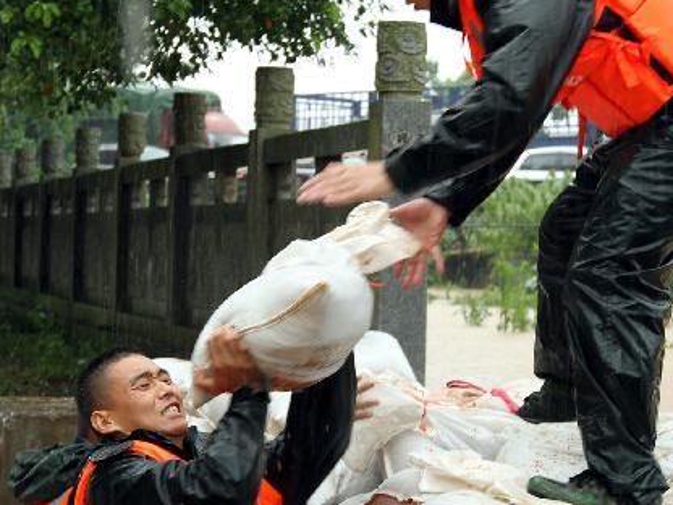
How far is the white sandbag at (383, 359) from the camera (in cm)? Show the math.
Edge pixels: (356, 370), (414, 370)
Actual size ≈ 18.4 cm
Size in the image = 414 - 356 = 58 px
Focal length ≈ 1700 px
Depth = focal length · actual size / size in the image = 1700 · 18.4 / 58 = 539.3 cm
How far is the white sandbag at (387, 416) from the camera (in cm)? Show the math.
Edge pixels: (387, 373), (365, 470)
Actual size ≈ 27.3 cm
Size in the image = √((387 - 365)² + (470 - 373)²) = 99 px
Depth = focal length · actual size / size in the image = 1700 · 27.3 / 99 = 468.8 cm
